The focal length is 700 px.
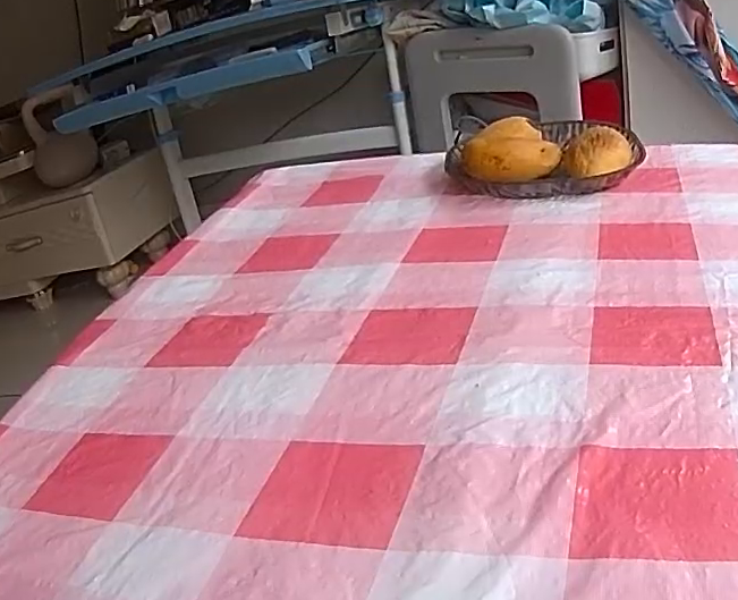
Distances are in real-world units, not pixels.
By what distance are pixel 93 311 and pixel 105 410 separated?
1.439 meters

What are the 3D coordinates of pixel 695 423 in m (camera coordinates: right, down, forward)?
(0.115, 0.041, 0.225)

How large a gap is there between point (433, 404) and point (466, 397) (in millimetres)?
13

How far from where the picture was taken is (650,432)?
0.227 metres

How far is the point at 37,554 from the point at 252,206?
360 millimetres

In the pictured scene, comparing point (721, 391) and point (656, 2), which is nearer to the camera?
point (721, 391)

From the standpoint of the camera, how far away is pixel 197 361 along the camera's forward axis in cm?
34.6

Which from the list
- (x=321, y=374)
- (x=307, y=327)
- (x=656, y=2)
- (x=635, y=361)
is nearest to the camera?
(x=635, y=361)

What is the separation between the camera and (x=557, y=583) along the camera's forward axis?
177mm

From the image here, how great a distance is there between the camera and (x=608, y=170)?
446 millimetres

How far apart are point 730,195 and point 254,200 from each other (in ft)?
1.182

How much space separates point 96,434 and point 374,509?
153 mm

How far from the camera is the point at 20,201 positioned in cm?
163.2

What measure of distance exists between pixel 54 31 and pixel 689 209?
1.923 m

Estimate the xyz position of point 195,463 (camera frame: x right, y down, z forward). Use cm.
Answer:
(-7.0, 6.2, 26.6)

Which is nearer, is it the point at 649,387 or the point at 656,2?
the point at 649,387

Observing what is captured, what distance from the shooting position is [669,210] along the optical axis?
41.0cm

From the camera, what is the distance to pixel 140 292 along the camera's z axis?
1.462 ft

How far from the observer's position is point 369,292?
378 mm

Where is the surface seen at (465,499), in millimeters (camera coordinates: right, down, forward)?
(31, 64, 216)

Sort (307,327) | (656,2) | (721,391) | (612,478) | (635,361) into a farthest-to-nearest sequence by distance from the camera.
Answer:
(656,2)
(307,327)
(635,361)
(721,391)
(612,478)

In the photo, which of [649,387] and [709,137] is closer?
[649,387]

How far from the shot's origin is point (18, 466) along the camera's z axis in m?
0.294
